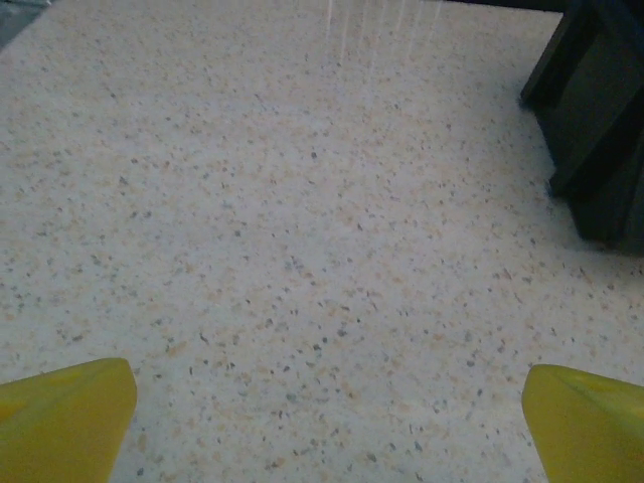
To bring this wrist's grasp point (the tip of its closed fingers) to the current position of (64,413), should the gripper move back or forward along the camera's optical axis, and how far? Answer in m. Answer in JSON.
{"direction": "back", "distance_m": 0.022}

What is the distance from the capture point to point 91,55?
27.4 cm

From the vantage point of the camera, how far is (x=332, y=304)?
17.0cm

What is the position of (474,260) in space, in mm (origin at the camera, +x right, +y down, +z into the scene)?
(74, 9, 190)

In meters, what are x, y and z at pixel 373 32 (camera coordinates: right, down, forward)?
(0.044, -0.176, 0.329)

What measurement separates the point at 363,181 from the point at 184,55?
17.3 cm

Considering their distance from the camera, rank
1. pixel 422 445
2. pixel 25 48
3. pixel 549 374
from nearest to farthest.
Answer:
1. pixel 549 374
2. pixel 422 445
3. pixel 25 48

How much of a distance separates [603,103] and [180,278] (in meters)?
0.224

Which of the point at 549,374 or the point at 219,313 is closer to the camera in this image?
the point at 549,374

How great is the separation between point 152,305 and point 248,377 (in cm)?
5.2

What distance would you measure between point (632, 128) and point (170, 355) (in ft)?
0.716

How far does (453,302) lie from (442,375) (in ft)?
0.115

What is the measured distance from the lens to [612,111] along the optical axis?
177 millimetres

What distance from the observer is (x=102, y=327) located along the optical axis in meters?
0.155

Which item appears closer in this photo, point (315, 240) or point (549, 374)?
point (549, 374)

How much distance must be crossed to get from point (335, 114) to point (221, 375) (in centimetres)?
17.7

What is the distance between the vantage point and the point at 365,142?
23.8 centimetres

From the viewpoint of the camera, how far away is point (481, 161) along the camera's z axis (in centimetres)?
23.6

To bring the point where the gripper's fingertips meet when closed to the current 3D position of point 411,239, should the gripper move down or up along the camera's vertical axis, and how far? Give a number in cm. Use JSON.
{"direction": "up", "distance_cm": 3.5}

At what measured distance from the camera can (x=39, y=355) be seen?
146mm

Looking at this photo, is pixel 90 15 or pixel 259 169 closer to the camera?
pixel 259 169

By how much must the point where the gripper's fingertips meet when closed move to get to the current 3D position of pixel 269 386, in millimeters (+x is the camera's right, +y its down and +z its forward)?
(-21, 20, 53)

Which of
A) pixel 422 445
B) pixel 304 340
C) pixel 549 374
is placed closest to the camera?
pixel 549 374

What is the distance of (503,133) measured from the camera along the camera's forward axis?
25.6 centimetres

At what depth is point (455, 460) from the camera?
136 mm

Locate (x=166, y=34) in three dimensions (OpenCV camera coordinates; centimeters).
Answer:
(-12.0, -16.0, 30.0)

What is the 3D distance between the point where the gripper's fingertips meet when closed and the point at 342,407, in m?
0.058
